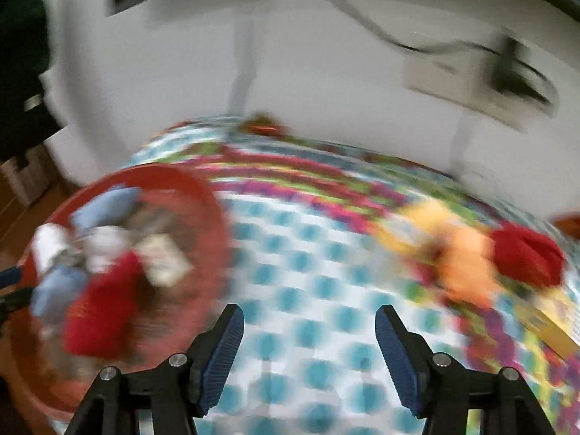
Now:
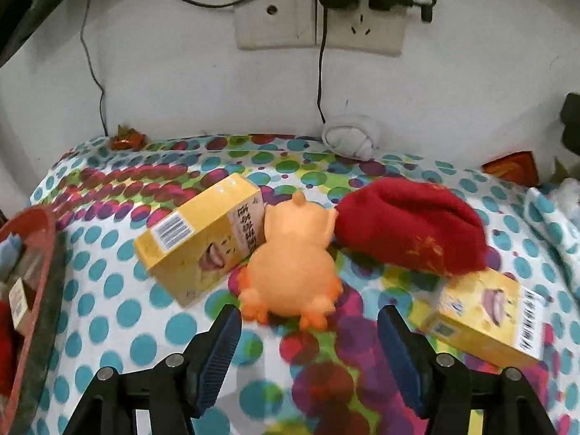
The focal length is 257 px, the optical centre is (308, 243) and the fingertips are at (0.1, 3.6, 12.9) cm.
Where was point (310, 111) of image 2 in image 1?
[448, 153]
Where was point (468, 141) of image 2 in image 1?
[547, 201]
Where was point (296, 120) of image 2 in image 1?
[433, 156]
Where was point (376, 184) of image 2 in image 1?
[518, 230]
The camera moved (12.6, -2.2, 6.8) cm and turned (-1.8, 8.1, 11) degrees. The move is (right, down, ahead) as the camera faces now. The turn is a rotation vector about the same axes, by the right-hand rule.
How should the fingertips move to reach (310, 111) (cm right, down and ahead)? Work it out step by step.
Same point in image 1: (448, 153)
Lens distortion: too large to triangulate
Depth ~ 26.3 cm
Right of the camera ~ 0.3 cm
Down from the camera ~ -15.0 cm
From the fingertips = (right, down, depth) - fingertips = (0.3, -15.0, 26.3) - (0.1, 3.6, 12.9) = (0.2, -18.6, 13.4) cm
If I closed now, would that point be between the fingertips? no
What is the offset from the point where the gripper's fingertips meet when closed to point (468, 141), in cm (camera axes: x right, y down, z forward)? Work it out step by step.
Same point in image 1: (547, 201)
Lens distortion: too large to triangulate
Depth ~ 24.1 cm
Right of the camera ~ 18.7 cm
Down from the camera ~ -12.0 cm
From the fingertips = (right, down, depth) - fingertips = (18.7, -12.0, 24.1) - (0.1, 3.6, 12.9) = (18.6, -15.6, 11.2) cm
If I closed now, would that point be between the fingertips? no
